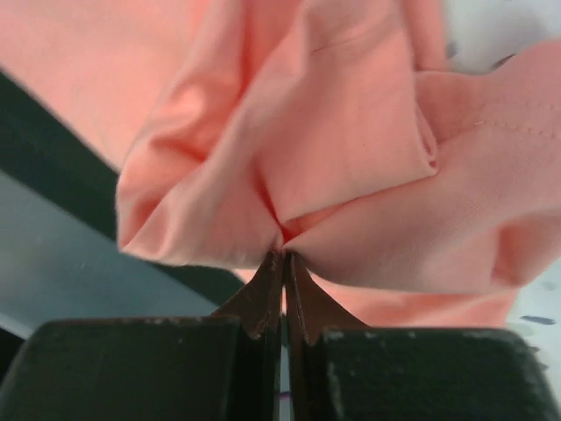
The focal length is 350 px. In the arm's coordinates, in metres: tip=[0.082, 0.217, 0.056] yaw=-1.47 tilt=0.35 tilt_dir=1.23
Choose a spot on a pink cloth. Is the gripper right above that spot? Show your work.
Pink cloth: at (308, 127)
Where the gripper would land: (311, 197)
Offset right in the picture ~ 0.002 m
Offset up in the picture ~ 0.051 m
Picture right, in the arm's axes = (cos(yaw), sin(yaw)) = (cos(-1.47), sin(-1.47)) = (0.101, -0.995)
Picture up, in the arm's axes = (-sin(yaw), cos(yaw)) = (0.995, 0.101)
Move = offset right * picture right + offset up * picture up = 0.002 * (0.101, -0.995) + 0.051 * (0.995, 0.101) = (0.051, 0.003) m
Goal = tip + move = (0.082, 0.217) + (0.051, 0.003) = (0.133, 0.220) m
Length of the move = sqrt(0.051**2 + 0.003**2) = 0.051 m
Lined up (within 0.02 m)? 0.051 >= 0.02, so no
